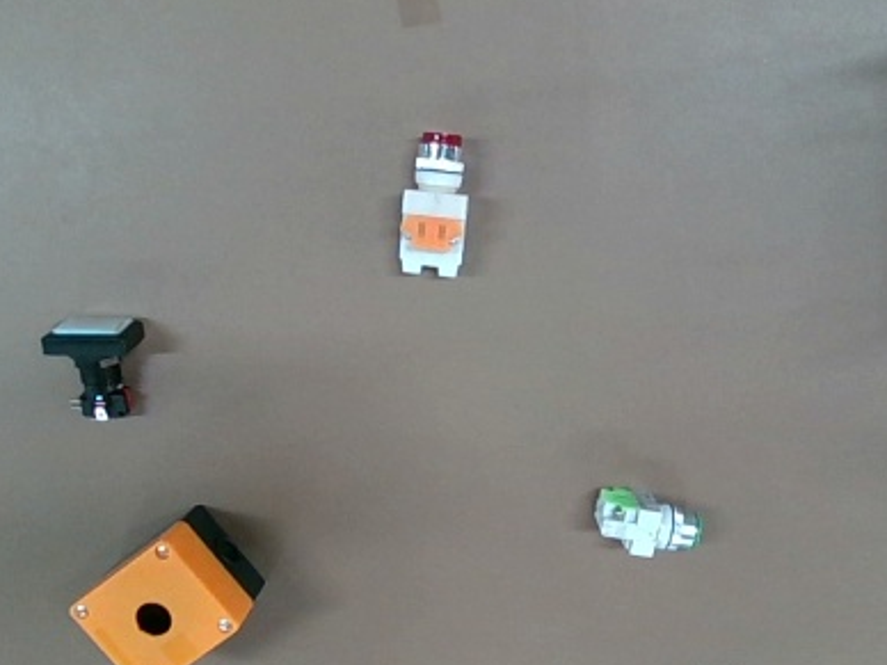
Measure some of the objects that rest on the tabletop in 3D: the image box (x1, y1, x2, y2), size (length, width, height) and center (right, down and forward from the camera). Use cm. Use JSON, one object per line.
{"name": "black plastic part", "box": [41, 318, 144, 420], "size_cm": [5.6, 5.2, 3.2], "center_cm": [-20.9, 2.5, 55.8]}
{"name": "white and green fitting", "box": [594, 487, 704, 558], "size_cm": [6.9, 3.2, 3.9], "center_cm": [12.8, 11.7, 54.8]}
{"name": "black plastic part", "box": [183, 505, 265, 599], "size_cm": [6.8, 1.2, 2.0], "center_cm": [-14.0, 14.0, 57.9]}

